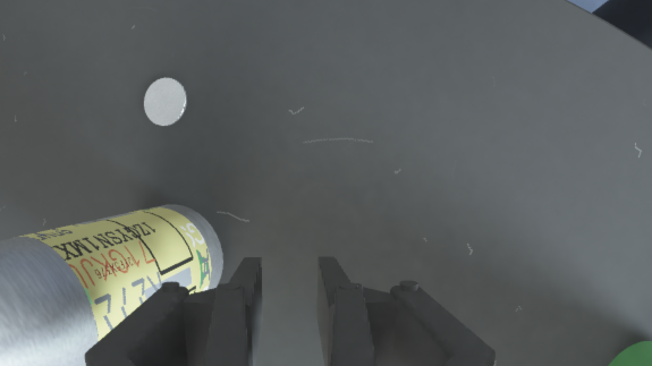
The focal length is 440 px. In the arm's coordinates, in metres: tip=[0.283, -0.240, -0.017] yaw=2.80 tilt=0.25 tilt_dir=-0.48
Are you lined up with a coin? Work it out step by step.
Coin: pixel (164, 101)
Spot straight below the gripper: (322, 249)
Error right in the picture ≈ -0.082 m
Error up in the picture ≈ 0.073 m
Picture right, in the arm's axes = (cos(yaw), sin(yaw)) = (cos(2.80), sin(2.80)) = (-0.942, 0.335)
Picture up, in the arm's axes = (-sin(yaw), cos(yaw)) = (-0.335, -0.942)
Move = error right · picture right + error up · picture up = -0.082 · (-0.942, 0.335) + 0.073 · (-0.335, -0.942) = (0.053, -0.096) m
New position = tip + move = (0.283, -0.240) + (0.053, -0.096) = (0.336, -0.336) m
Distance to move = √(0.053² + (-0.096)²) = 0.110 m
Lined up (within 0.02 m)? 0.110 ≥ 0.02, so no
